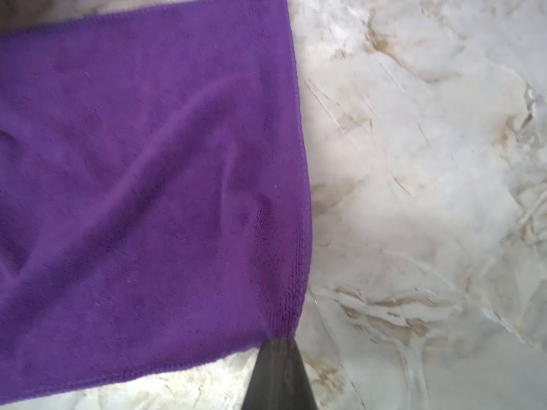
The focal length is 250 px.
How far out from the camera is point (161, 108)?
0.638 ft

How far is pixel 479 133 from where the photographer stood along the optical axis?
0.666ft

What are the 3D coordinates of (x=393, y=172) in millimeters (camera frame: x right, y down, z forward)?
(95, -23, 197)

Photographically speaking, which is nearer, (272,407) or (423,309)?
(272,407)

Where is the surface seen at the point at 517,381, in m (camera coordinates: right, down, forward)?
(0.166, 0.112, 0.166)

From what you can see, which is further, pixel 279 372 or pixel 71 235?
pixel 71 235

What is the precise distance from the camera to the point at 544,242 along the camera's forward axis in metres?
0.18

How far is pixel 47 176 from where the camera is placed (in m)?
0.18

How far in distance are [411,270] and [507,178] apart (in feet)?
0.35

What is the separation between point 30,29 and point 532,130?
42.6cm

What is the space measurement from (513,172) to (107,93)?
32.4 cm

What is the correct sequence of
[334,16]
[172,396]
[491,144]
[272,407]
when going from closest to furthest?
[272,407], [172,396], [491,144], [334,16]

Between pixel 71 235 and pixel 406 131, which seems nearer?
pixel 71 235

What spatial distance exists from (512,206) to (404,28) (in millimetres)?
166

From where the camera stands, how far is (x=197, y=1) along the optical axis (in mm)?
223

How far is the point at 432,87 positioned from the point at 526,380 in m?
0.21

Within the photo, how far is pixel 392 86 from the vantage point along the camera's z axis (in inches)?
8.37

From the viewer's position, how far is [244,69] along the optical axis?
0.21 m

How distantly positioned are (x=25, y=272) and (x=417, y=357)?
0.865 feet

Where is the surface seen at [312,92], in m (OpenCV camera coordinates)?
(0.033, -0.088, 0.211)

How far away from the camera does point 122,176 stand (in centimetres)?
18.1

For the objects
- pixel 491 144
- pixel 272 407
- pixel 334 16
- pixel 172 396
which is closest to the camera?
pixel 272 407

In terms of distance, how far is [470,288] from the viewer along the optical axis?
0.18 m
